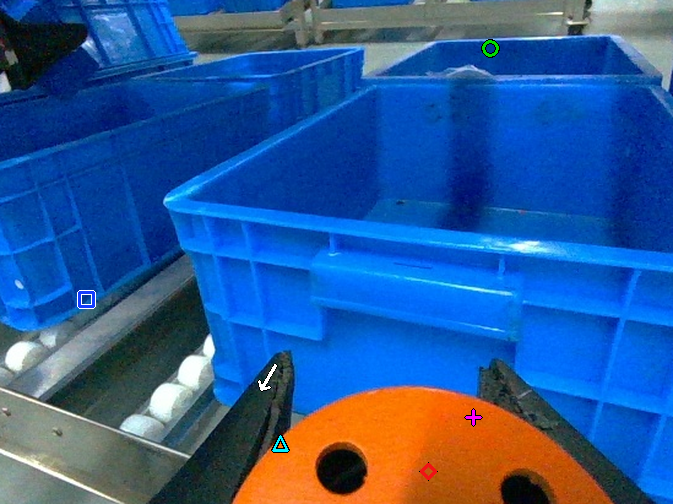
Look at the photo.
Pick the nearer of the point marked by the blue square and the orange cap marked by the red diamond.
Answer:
the orange cap marked by the red diamond
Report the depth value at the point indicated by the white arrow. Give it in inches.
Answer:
about 3.2 inches
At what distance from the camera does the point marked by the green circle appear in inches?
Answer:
about 38.9 inches
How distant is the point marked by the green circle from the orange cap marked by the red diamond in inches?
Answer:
about 42.1 inches
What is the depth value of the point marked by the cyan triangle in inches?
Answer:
about 2.7 inches
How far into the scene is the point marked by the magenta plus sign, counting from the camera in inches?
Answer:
about 2.8 inches
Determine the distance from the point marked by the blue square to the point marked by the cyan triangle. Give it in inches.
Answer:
about 20.2 inches
